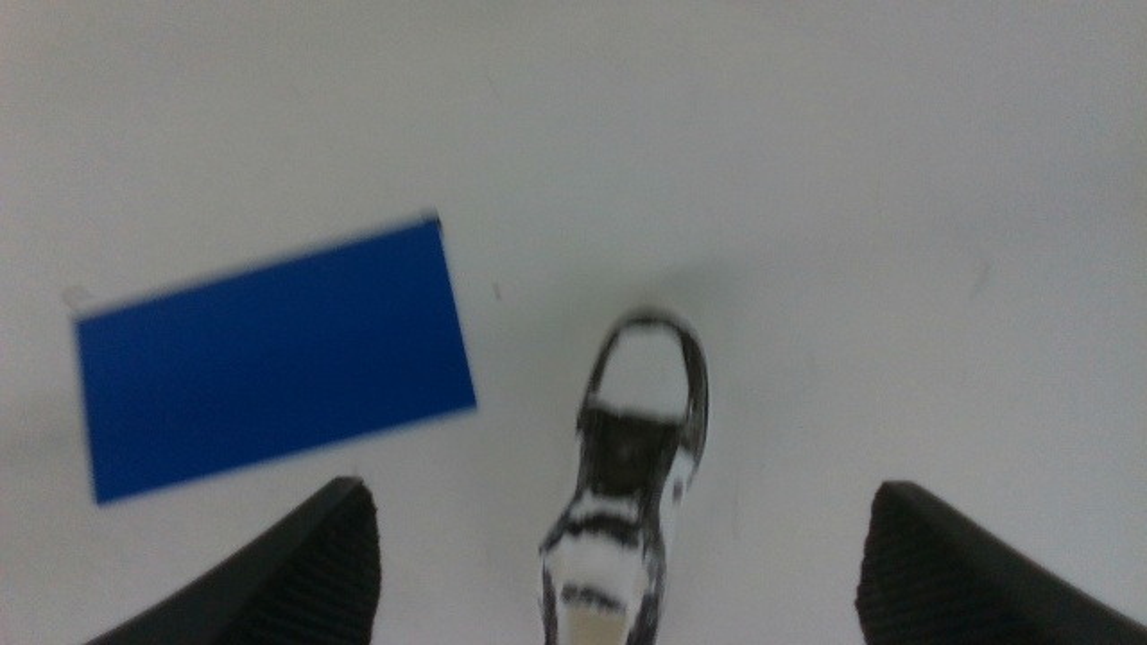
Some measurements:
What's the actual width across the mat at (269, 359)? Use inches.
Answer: 3.7 in.
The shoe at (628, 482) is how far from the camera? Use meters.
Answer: 0.293 m.
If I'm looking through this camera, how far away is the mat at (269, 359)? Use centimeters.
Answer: 38.9 cm.
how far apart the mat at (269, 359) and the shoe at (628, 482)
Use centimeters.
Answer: 19.4 cm.
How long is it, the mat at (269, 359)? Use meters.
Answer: 0.191 m.
